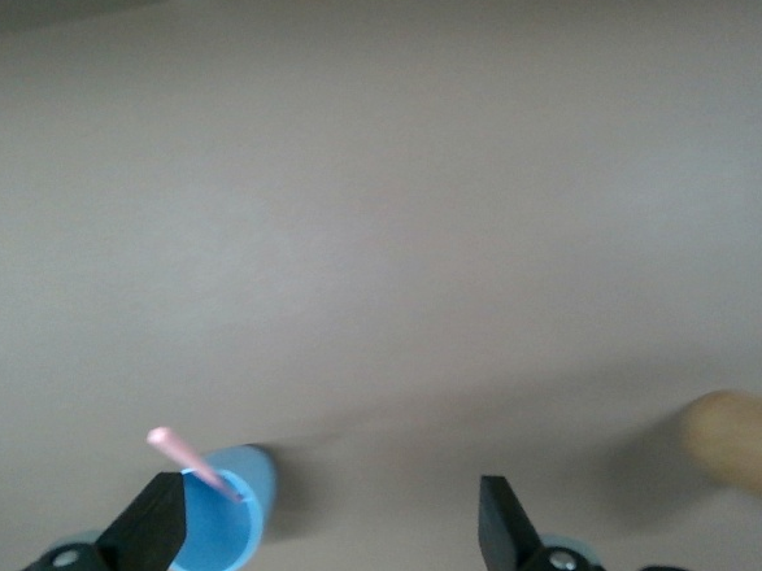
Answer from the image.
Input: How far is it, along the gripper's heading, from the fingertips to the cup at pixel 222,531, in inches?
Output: 8.5
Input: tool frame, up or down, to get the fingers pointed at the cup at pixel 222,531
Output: down
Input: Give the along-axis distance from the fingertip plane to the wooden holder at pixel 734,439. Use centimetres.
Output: 20.9
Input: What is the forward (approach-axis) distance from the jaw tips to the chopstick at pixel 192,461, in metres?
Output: 0.152
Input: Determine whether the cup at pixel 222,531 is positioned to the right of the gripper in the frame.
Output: no
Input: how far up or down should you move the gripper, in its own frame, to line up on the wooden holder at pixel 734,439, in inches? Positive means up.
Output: -2.7
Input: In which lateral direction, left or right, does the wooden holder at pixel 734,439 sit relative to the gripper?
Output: right
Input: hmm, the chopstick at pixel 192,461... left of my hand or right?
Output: left
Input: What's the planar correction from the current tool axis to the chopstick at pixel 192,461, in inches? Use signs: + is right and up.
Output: -4.0, -2.3
